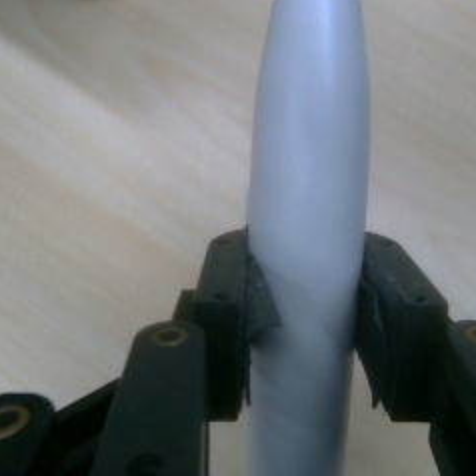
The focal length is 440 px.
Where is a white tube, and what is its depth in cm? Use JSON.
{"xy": [311, 111], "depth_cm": 8.2}
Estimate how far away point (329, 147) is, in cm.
8.2
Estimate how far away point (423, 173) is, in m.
0.184
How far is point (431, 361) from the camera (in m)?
0.073
